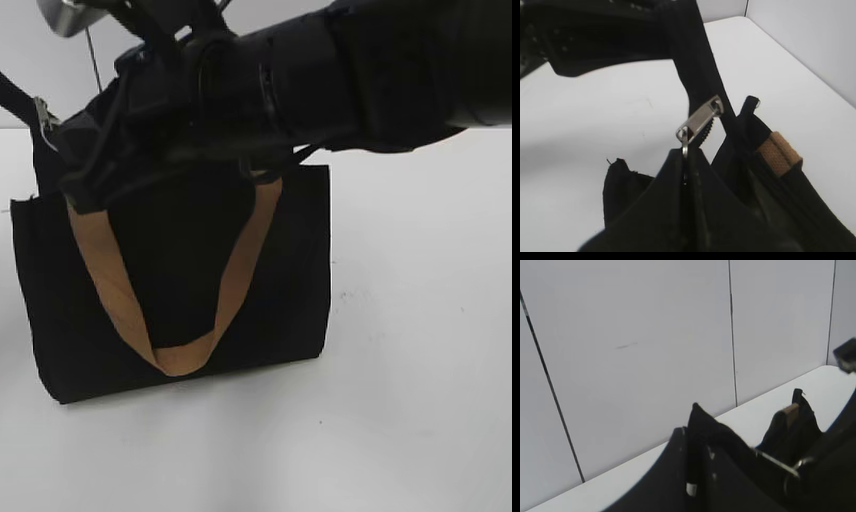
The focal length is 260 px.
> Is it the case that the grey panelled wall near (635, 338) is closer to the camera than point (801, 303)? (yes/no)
yes
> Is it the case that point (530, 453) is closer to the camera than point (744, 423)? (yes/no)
yes
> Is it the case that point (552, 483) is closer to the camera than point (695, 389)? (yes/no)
yes
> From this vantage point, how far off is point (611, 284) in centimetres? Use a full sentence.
From where the picture was taken, point (611, 284) is about 47.5 centimeters away.
